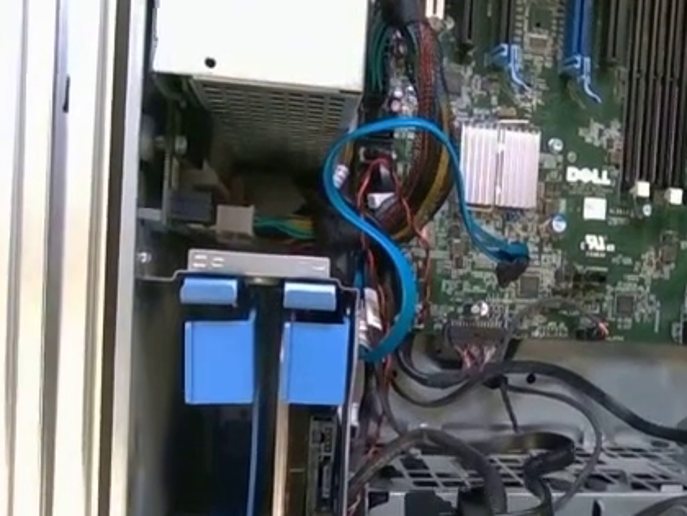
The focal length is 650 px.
**The surface at 620,190 or the surface at 152,241: which one is farther away from the camera?**
Probably the surface at 620,190.

**Not the pixel distance, the real one: how far is the surface at 211,5 from the surface at 152,241? A rough figure will do.**
Straight line: 3 in.

**Estimate the camera's range to the surface at 435,203. A rough figure will do.**
Its depth is about 12 in.

**distance camera the surface at 125,215
A rough figure will do.**
The camera is 8 in from the surface at 125,215.

**Do you think the surface at 682,290 or the surface at 211,5 is closer to the camera?**
I'd say the surface at 211,5.

